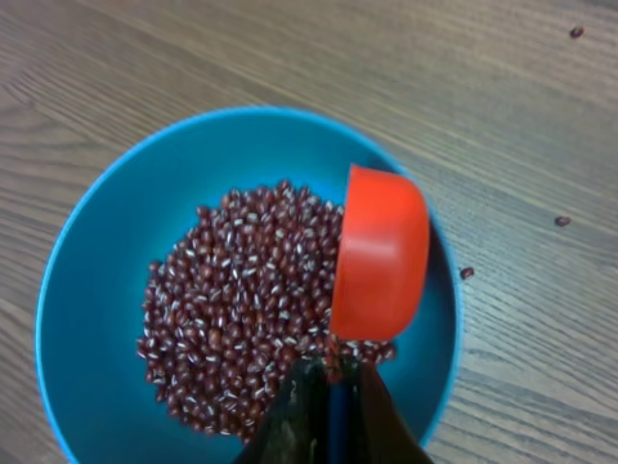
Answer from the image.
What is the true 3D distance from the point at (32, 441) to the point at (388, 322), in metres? Roughly 0.26m.
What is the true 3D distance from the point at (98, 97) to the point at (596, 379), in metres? Roughly 0.38m.
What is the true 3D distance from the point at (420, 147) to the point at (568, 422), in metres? Roughly 0.19m.
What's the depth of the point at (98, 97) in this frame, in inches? Roughly 12in.
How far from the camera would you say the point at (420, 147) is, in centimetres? Roughly 27cm.
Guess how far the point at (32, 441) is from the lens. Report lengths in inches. Roughly 11in.
